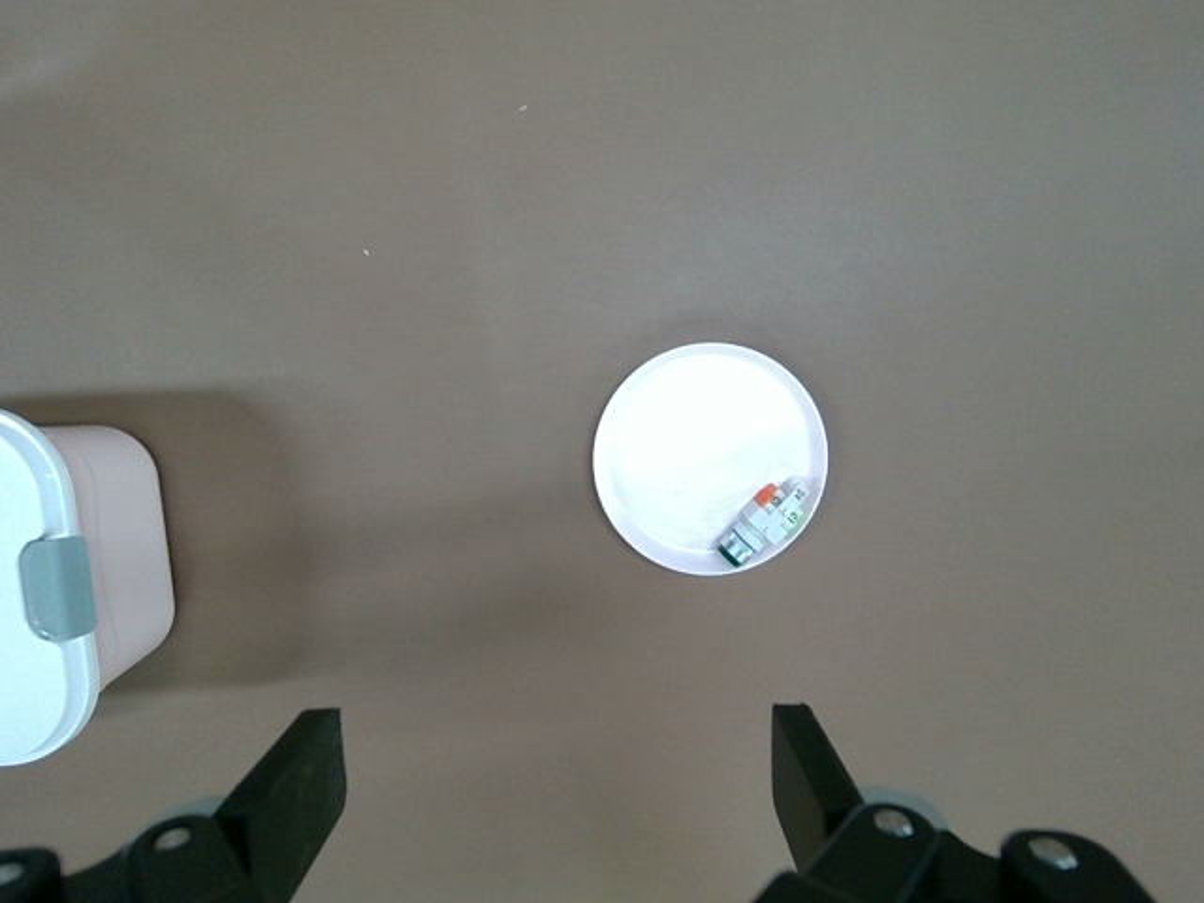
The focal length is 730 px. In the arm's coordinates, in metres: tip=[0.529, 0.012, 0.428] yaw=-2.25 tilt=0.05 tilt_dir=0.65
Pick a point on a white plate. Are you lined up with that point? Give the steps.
White plate: at (708, 424)
Spot straight below the gripper: (615, 473)
Error right in the picture ≈ 0.074 m
Error up in the picture ≈ 0.038 m
Picture right, in the arm's axes = (cos(yaw), sin(yaw)) = (cos(-2.25), sin(-2.25)) = (-0.628, -0.778)
Picture up, in the arm's axes = (-sin(yaw), cos(yaw)) = (0.778, -0.628)
Move = error right · picture right + error up · picture up = 0.074 · (-0.628, -0.778) + 0.038 · (0.778, -0.628) = (-0.017, -0.081) m
Goal = tip + move = (0.529, 0.012) + (-0.017, -0.081) = (0.512, -0.069) m
Distance to move = √((-0.017)² + (-0.081)²) = 0.083 m
Lined up (within 0.02 m)? 0.083 ≥ 0.02, so no
